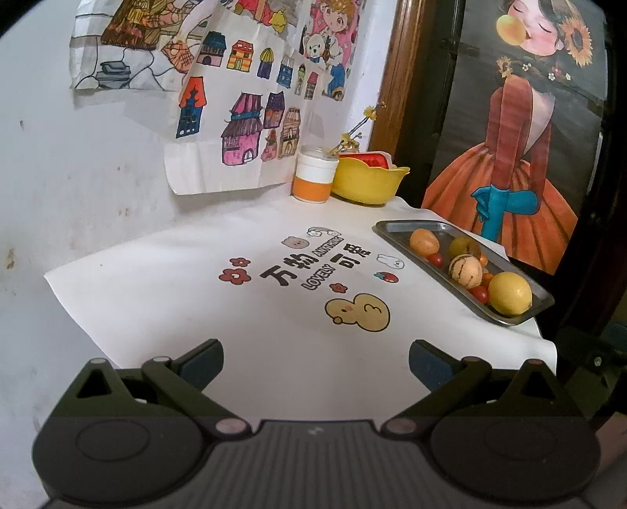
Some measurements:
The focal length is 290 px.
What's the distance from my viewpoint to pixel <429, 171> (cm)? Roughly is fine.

about 90 cm

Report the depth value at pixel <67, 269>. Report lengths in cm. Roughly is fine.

about 21 cm

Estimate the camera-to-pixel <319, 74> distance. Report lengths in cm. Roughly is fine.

about 50 cm

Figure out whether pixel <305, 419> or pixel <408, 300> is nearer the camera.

pixel <305, 419>

